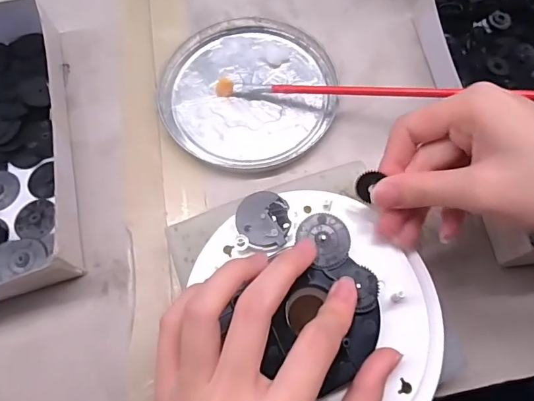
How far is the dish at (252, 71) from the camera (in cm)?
31.8
